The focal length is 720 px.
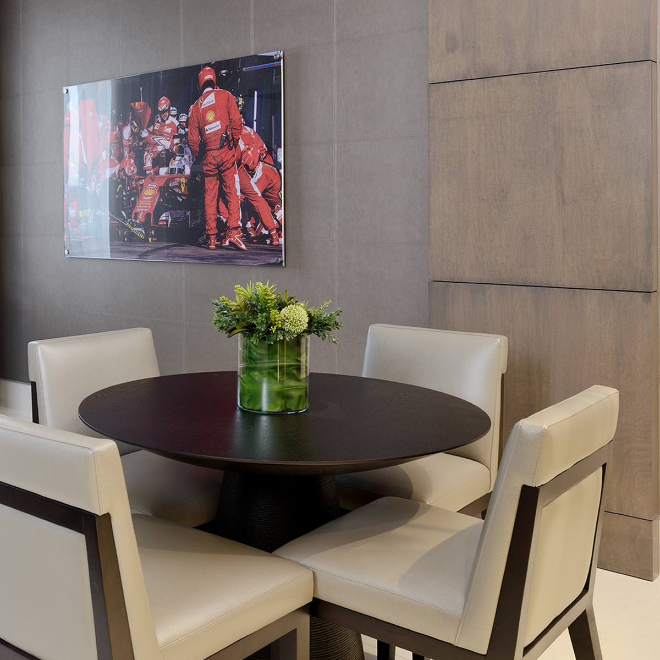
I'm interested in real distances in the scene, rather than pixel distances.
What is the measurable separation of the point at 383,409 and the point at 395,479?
1.15ft

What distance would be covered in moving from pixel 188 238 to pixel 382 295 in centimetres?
136

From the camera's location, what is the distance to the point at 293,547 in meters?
1.76

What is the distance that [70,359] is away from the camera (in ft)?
8.27

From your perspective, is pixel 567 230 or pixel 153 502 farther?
pixel 567 230

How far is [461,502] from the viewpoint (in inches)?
92.8

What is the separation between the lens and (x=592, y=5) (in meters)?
2.72

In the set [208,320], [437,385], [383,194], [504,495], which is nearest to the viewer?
[504,495]

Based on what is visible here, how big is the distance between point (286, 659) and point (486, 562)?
0.56 meters

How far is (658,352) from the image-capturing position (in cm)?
279

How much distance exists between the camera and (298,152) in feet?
12.6

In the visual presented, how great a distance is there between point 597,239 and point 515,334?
504 mm

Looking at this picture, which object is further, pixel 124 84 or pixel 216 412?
pixel 124 84

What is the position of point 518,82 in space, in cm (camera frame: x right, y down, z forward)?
(76, -100, 290)

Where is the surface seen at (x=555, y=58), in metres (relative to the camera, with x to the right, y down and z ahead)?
(0.88, -1.06, 2.81)

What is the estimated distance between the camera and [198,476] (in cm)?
232

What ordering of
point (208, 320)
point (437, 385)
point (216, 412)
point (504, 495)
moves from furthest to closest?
point (208, 320), point (437, 385), point (216, 412), point (504, 495)

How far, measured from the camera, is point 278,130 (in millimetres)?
3855

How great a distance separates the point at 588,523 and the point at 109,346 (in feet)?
5.81

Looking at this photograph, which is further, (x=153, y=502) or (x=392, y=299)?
(x=392, y=299)

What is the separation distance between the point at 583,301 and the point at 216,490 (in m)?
1.59

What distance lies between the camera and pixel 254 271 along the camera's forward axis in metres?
4.07

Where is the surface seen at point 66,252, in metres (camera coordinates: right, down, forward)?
(-1.85, -0.54, 5.07)
